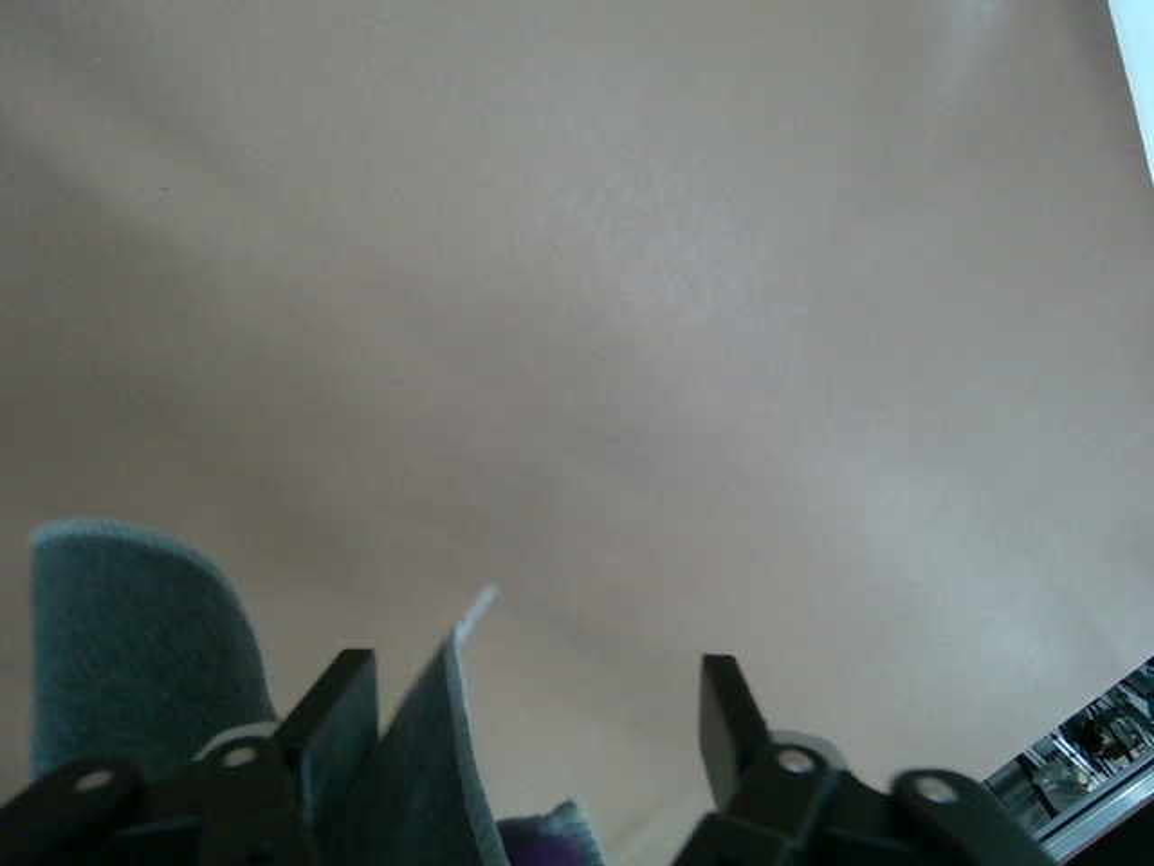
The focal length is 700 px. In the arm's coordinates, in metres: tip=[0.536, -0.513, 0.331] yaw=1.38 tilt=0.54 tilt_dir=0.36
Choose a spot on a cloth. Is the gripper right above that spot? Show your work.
Cloth: pixel (426, 767)
Where the gripper would land: (403, 282)
Offset right in the picture ≈ -0.027 m, after correcting for the viewing angle (in raw pixels, the point is right of the landing spot)
Offset up in the picture ≈ 0.006 m, after correcting for the viewing angle (in raw pixels, the point is below the landing spot)
Picture right, in the arm's axes = (cos(yaw), sin(yaw)) = (cos(1.38), sin(1.38)) = (0.190, 0.982)
Picture up, in the arm's axes = (-sin(yaw), cos(yaw)) = (-0.982, 0.190)
Move = offset right × picture right + offset up × picture up = -0.027 × (0.190, 0.982) + 0.006 × (-0.982, 0.190) = (-0.011, -0.025) m
New position = tip + move = (0.536, -0.513) + (-0.011, -0.025) = (0.525, -0.538) m
Distance to move = √((-0.011)² + (-0.025)²) = 0.027 m
Lined up (within 0.02 m)? 0.027 ≥ 0.02, so no
